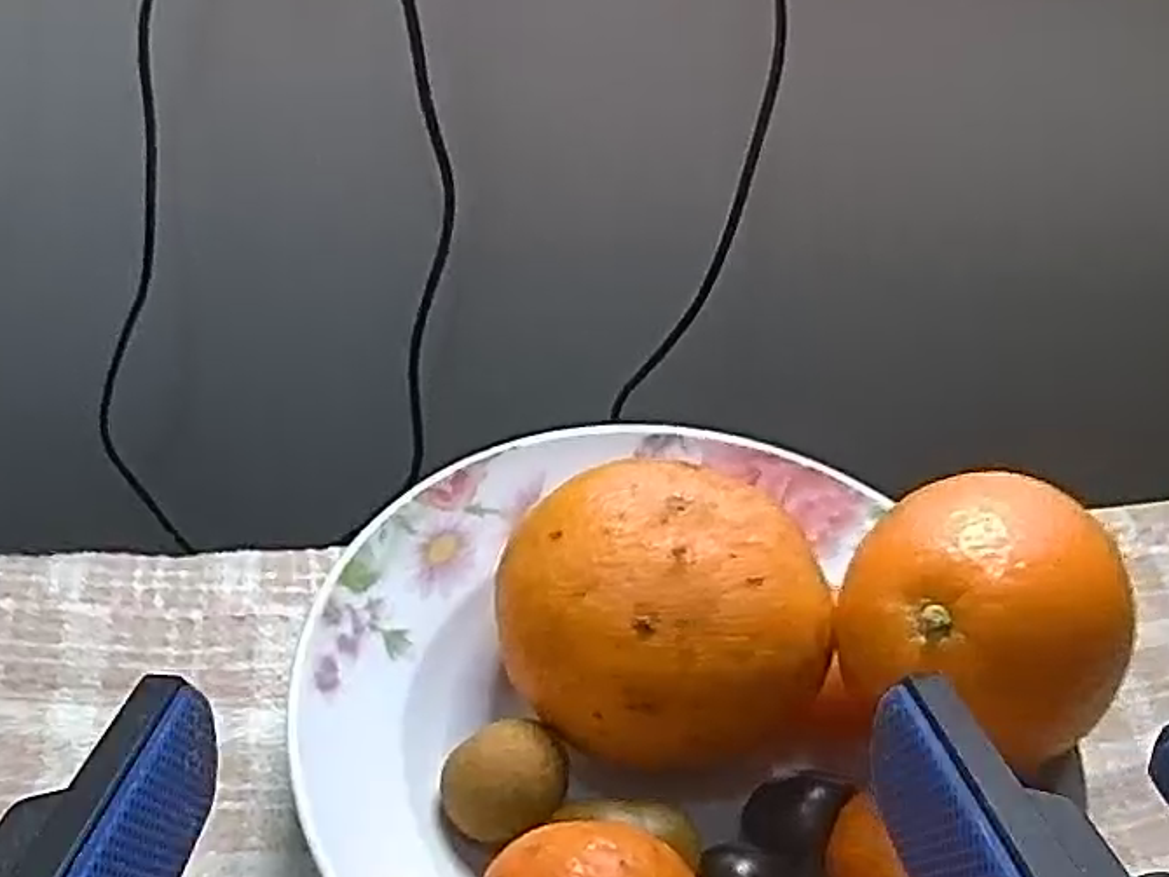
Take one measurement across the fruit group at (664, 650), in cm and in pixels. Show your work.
Physical size: about 6.5 cm
Edges: (664, 461), (664, 768)
Size in pixels = 768 - 461 = 307 px
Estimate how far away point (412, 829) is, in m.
0.20
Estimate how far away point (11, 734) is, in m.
0.22
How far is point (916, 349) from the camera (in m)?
0.45
